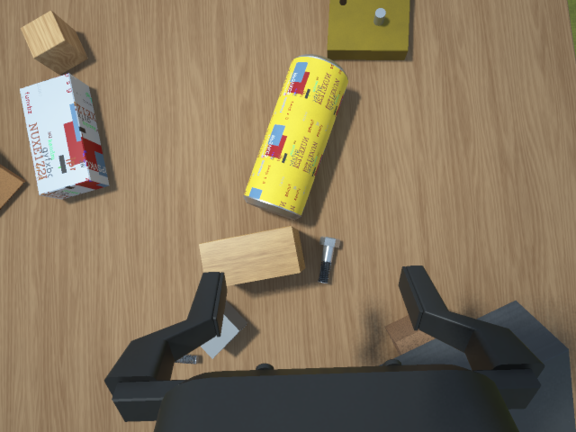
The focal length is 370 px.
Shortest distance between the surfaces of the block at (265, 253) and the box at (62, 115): 13.0 centimeters
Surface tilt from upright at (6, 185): 55 deg
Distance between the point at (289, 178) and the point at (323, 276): 9.4 centimeters
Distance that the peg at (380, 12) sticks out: 1.2 centimeters
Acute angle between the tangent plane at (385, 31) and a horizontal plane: 0 deg
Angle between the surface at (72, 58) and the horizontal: 90 deg
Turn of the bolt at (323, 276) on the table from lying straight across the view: 80 deg
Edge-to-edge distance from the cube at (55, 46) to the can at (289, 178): 21.2 centimeters
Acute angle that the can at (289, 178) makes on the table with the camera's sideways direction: 70 deg
